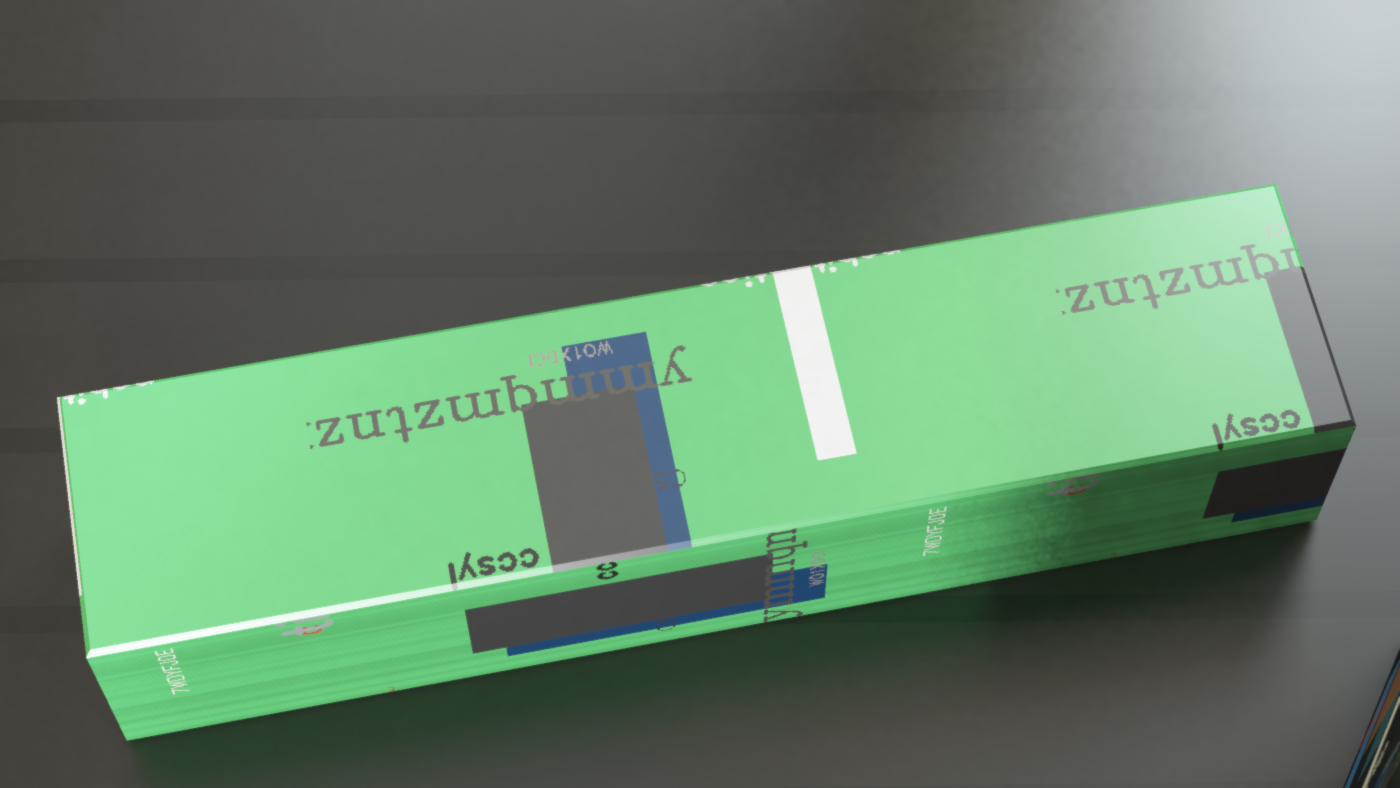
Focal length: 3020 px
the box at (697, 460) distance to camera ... 46cm.
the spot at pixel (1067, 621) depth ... 49cm.
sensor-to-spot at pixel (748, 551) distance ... 46cm.
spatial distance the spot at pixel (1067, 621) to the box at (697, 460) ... 7cm.
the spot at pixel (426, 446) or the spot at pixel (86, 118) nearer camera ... The spot at pixel (426, 446).
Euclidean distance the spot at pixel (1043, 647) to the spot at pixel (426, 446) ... 11cm.
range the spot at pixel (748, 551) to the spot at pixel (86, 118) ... 15cm.
